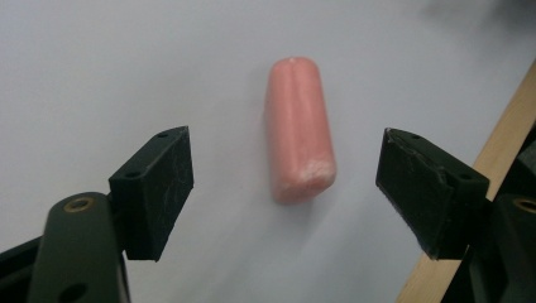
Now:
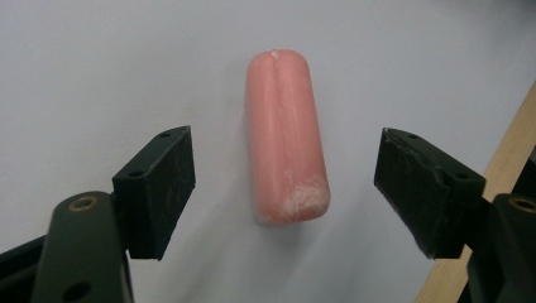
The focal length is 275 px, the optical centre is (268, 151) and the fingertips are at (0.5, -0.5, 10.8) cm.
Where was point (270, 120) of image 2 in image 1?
[288, 110]
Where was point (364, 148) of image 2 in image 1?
[367, 144]
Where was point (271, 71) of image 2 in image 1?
[289, 73]
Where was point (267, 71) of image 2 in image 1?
[286, 73]
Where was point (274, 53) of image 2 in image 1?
[292, 59]
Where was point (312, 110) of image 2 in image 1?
[323, 104]
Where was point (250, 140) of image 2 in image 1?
[272, 127]
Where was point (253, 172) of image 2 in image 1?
[274, 151]
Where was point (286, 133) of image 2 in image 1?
[301, 120]
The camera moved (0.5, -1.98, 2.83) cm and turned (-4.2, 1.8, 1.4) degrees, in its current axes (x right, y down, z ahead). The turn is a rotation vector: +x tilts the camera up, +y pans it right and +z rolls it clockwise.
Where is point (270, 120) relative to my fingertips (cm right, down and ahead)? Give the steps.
In image 1: (288, 110)
Lens distortion: small
With the camera's turn undone = (288, 110) rotated by (4.2, -1.8, -1.4) degrees = (278, 89)
Parallax in y = 89 - 120 = -31 px
Pixels from centre = 89 - 151 = -62 px
Depth = (focal length * move down - pixels from centre * move ahead) / parallax = (275 * (-1.98) - (-62) * 2.83) / (-31) = (-544.5 - (-175.46)) / (-31) = -369.04 / (-31) = 11.9 cm
Right of the camera = (x - centre x) * depth / focal length = (270 - 268) * 11.9 / 275 = 0.1 cm
Down from the camera = (y - centre y) * depth / focal length = (120 - 151) * 11.9 / 275 = -1.3 cm
Offset = (right, down, depth) - fingertips = (0.1, -1.3, 11.9) - (0.5, -0.5, 10.8) = (-0.4, -0.8, 1.1) cm
Would the fingertips close on that exact spot? maybe
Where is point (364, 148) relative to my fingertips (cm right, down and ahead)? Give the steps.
In image 1: (367, 144)
Lens distortion: small
With the camera's turn undone = (367, 144) rotated by (4.2, -1.8, -1.4) degrees = (357, 122)
Parallax in y = 122 - 148 = -26 px
Pixels from centre = 122 - 151 = -29 px
Depth = (focal length * move down - pixels from centre * move ahead) / parallax = (275 * (-1.98) - (-29) * 2.83) / (-26) = (-544.5 - (-82.07)) / (-26) = -462.43 / (-26) = 17.8 cm
Right of the camera = (x - centre x) * depth / focal length = (364 - 268) * 17.8 / 275 = 6.2 cm
Down from the camera = (y - centre y) * depth / focal length = (148 - 151) * 17.8 / 275 = -0.2 cm
Offset = (right, down, depth) - fingertips = (6.2, -0.2, 17.8) - (0.5, -0.5, 10.8) = (5.7, 0.3, 7.0) cm
Would the fingertips close on that exact spot? no
